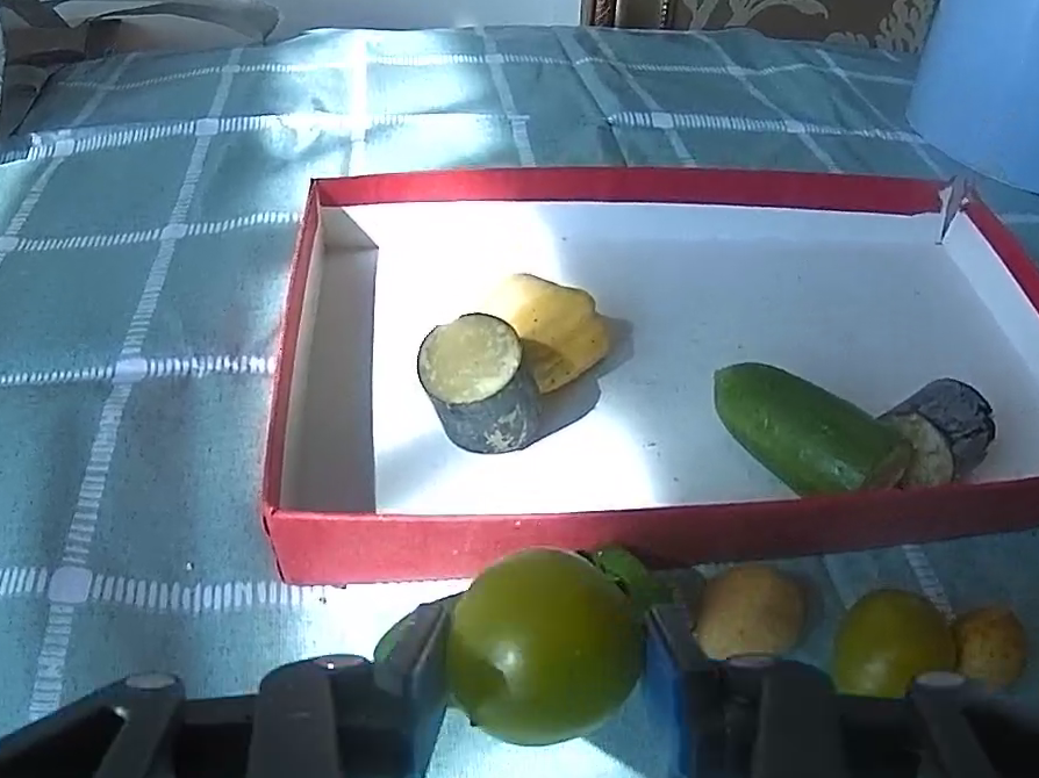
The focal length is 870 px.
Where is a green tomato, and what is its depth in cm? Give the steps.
Pixel: (542, 657)
Endpoints: (471, 718), (610, 580)
Span in pixels = sqrt((610 - 471)^2 + (718 - 580)^2) = 196 px
Real span: about 3.2 cm
Distance = focal length * real span / span in pixels = 870 * 3.2 / 196 = 14.2 cm
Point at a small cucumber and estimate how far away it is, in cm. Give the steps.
Pixel: (794, 426)
Endpoints: (780, 479), (827, 391)
Span in pixels = sqrt((827 - 780)^2 + (479 - 391)^2) = 100 px
Real span: about 3.3 cm
Distance = focal length * real span / span in pixels = 870 * 3.3 / 100 = 28.7 cm
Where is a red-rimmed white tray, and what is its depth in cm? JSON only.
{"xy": [832, 280], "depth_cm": 37.7}
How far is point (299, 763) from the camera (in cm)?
7.6
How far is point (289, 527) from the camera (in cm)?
22.1
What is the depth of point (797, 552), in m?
0.262
